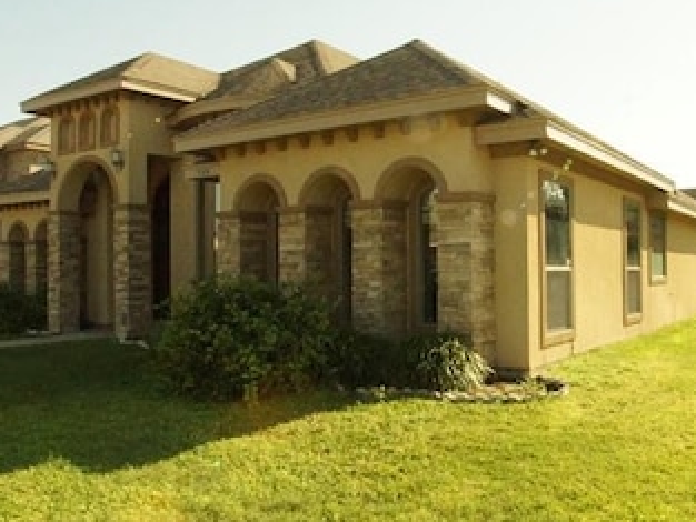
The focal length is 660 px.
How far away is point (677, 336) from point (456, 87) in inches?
320

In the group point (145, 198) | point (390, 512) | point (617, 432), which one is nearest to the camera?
point (390, 512)

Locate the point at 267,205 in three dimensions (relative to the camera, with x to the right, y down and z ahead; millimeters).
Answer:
(-1326, -969, 11760)

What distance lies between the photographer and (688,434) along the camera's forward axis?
5882mm

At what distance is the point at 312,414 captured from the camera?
7204 mm

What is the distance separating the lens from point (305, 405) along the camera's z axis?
25.0 feet

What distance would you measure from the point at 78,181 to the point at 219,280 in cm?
785

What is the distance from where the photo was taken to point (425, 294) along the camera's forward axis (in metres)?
9.82

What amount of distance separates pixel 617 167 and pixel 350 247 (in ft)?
15.4

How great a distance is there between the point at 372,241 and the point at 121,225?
6.91 meters

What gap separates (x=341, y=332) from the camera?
9.26 meters

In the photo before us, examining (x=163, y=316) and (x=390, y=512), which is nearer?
(x=390, y=512)

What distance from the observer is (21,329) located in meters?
16.4

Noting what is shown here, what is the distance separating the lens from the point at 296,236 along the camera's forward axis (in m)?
10.5

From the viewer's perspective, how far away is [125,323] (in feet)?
47.2

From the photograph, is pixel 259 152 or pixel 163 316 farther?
pixel 163 316

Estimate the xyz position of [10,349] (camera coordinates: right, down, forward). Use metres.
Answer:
(-6.09, 1.62, 13.23)

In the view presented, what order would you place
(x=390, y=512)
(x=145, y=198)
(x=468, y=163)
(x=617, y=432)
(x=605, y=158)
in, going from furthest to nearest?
(x=145, y=198) > (x=605, y=158) > (x=468, y=163) > (x=617, y=432) > (x=390, y=512)

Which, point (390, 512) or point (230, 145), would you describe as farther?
point (230, 145)

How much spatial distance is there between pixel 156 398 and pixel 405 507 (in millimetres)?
4616

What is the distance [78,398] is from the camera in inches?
337

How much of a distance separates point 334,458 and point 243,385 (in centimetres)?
249

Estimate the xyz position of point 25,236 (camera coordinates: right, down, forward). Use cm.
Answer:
(-819, -65, 1853)
